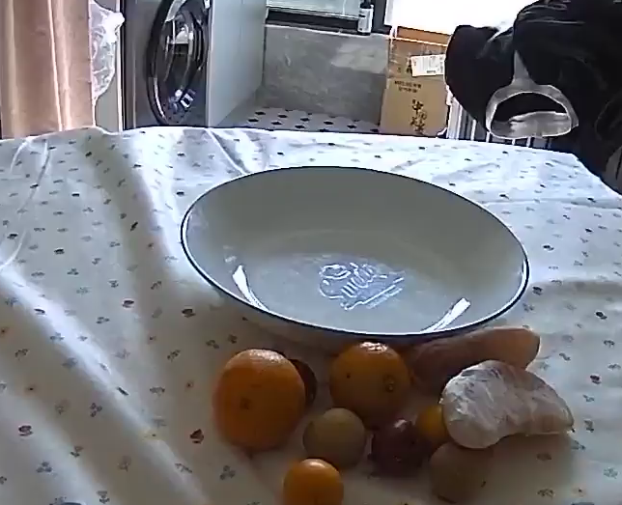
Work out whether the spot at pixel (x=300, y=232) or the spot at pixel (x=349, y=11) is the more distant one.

the spot at pixel (x=349, y=11)

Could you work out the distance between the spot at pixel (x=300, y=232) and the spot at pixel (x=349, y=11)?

2.67 meters

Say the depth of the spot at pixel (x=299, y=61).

3.01 meters

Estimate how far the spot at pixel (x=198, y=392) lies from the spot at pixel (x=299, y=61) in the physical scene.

2.80 meters

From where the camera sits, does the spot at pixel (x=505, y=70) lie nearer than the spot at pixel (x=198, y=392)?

no

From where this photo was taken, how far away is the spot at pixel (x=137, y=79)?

1.83 meters

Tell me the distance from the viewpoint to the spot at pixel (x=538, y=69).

1.32 meters

